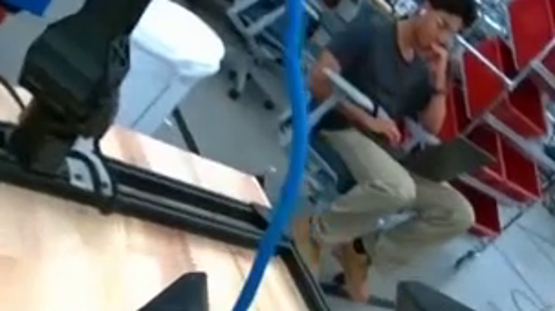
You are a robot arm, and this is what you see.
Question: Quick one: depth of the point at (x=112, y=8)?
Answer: Close to 0.50m.

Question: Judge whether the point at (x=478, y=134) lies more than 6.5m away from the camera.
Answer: No.

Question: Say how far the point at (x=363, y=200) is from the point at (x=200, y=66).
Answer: About 0.75m, straight-line.

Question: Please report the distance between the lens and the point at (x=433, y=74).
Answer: I'd say 2.51m.

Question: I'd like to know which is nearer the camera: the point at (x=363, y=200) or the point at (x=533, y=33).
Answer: The point at (x=363, y=200), I think.

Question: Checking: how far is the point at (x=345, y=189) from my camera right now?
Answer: The point at (x=345, y=189) sits about 2.24m away.

